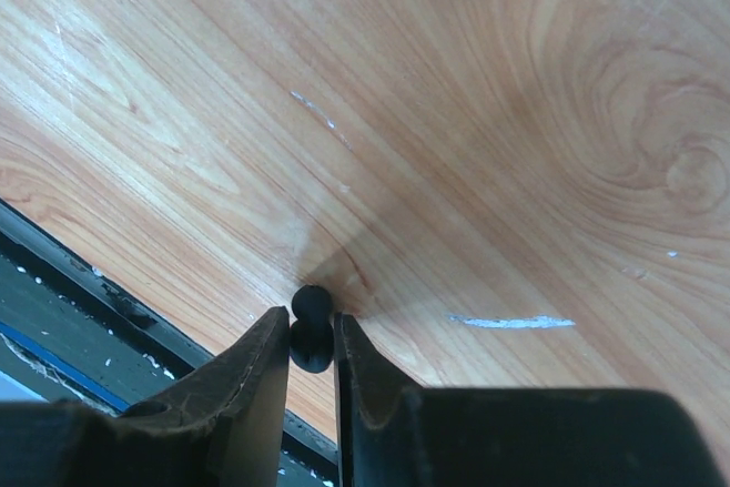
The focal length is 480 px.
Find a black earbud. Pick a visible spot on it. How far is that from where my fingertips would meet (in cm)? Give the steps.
Where the fingertips would meet: pixel (310, 321), depth ~ 14.9 cm
Black earbud: pixel (312, 302), depth ~ 14.8 cm
Forward = object depth - fingertip depth = 14.8 - 14.9 = -0.1 cm
Right of the fingertips ~ 0.1 cm
Down from the fingertips ~ -0.6 cm
Straight-line distance = sqrt(forward**2 + right**2 + down**2) = sqrt((-0.1)**2 + 0.1**2 + (-0.6)**2) = 0.6 cm
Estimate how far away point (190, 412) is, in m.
0.071
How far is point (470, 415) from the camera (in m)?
0.033
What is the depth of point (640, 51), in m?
0.083
